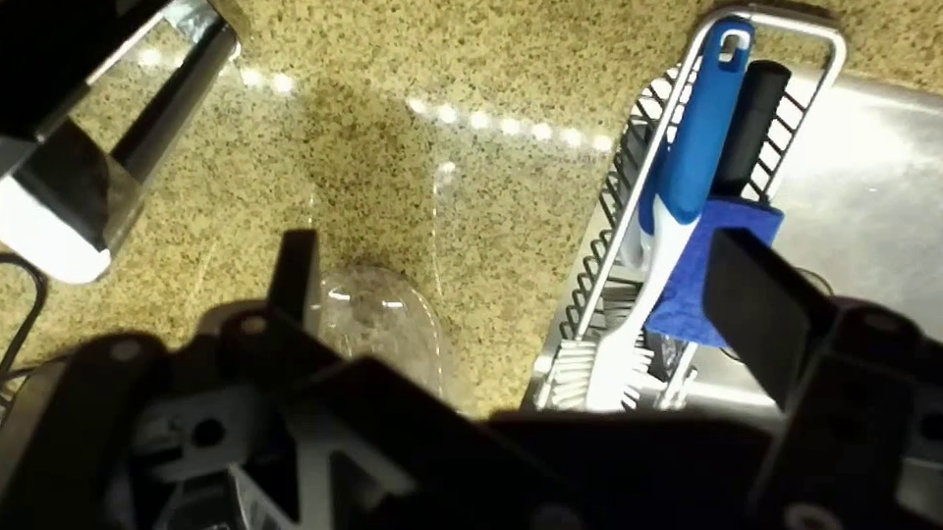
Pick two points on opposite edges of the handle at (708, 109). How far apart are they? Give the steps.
Physical size ≈ 12.0 cm
Opposite edges: (673, 216), (738, 19)
Size in pixels = √((738 - 673)² + (216 - 19)²) = 207 px
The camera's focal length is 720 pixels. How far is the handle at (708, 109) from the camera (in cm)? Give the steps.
Depth = focal length × physical size / size in pixels = 720 × 12.0 / 207 = 41.7 cm
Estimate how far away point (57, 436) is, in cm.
8.9
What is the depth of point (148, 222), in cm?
48.6
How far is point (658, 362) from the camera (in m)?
0.539
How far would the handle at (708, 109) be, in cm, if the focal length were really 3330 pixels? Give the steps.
Depth = focal length × physical size / size in pixels = 3330 × 12.0 / 207 = 193.0 cm
